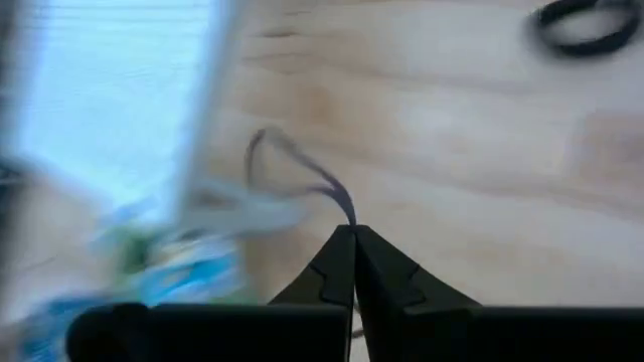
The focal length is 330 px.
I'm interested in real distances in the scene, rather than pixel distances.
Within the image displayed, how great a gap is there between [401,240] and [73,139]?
0.244m

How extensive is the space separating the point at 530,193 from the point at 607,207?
4.0 centimetres

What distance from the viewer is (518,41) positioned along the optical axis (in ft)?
0.725

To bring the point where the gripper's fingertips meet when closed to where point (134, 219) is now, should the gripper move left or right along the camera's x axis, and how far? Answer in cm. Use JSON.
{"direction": "left", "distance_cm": 11.6}

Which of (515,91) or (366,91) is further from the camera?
(366,91)

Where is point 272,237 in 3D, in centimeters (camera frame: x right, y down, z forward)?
(-4.6, 5.2, 30.6)

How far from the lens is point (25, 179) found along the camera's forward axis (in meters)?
0.560

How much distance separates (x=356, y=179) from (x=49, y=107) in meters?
0.240

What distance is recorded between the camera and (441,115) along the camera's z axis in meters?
0.241

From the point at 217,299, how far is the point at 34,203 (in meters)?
0.475

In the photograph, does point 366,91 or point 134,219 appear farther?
point 366,91

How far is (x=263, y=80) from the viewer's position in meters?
0.326

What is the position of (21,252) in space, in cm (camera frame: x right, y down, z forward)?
(-50.4, 11.9, 54.3)

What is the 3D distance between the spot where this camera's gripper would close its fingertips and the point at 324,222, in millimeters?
172

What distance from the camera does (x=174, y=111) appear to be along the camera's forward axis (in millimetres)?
173

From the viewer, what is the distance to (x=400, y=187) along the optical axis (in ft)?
0.824

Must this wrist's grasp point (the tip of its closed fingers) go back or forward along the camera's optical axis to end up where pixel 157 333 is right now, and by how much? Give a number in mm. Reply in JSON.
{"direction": "back", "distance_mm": 74}

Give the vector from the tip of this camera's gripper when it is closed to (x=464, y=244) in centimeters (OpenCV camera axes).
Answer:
(8.9, 2.5, 11.8)

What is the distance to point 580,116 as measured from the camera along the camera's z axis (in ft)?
0.663

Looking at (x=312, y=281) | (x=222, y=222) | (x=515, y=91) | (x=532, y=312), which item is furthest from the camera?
(x=222, y=222)

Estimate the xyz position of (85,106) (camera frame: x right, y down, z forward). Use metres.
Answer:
(-0.160, -0.052, 0.218)

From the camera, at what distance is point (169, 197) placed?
170 mm

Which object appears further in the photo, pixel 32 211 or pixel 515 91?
pixel 32 211

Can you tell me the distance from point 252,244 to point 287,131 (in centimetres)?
11.5

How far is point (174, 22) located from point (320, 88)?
0.456ft

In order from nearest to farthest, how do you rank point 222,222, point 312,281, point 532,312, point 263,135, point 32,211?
point 532,312 → point 312,281 → point 222,222 → point 263,135 → point 32,211

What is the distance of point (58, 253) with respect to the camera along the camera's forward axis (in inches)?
19.15
